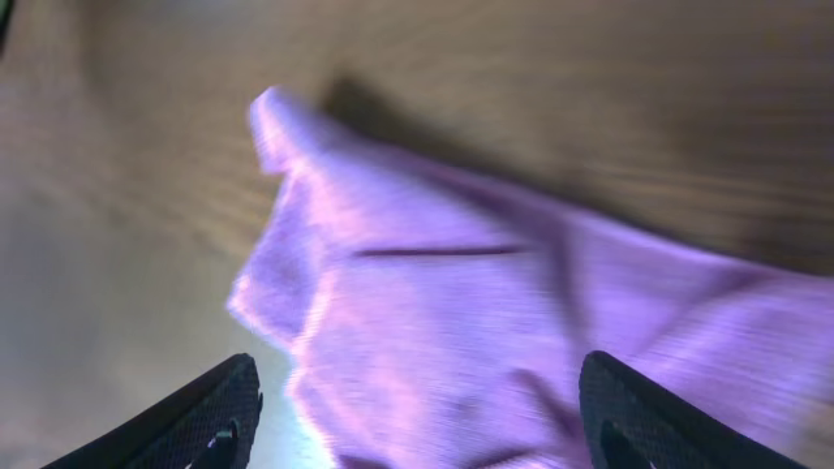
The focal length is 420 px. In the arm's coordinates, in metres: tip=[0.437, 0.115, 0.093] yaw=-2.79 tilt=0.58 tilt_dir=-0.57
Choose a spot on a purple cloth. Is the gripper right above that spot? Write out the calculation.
Purple cloth: pixel (438, 285)
Spot straight below the gripper: (497, 315)
Offset right in the image ≈ -0.027 m
Offset up in the image ≈ 0.012 m
Image right, in the arm's axes = (cos(yaw), sin(yaw)) = (cos(-2.79), sin(-2.79)) = (-0.939, -0.344)
Image up, in the arm's axes = (-sin(yaw), cos(yaw)) = (0.344, -0.939)
Move = offset right × image right + offset up × image up = -0.027 × (-0.939, -0.344) + 0.012 × (0.344, -0.939) = (0.029, -0.002) m
Goal = tip + move = (0.437, 0.115) + (0.029, -0.002) = (0.466, 0.113) m
Distance to move = √(0.029² + (-0.002)²) = 0.029 m
Lined up (within 0.02 m)? 0.029 ≥ 0.02, so no
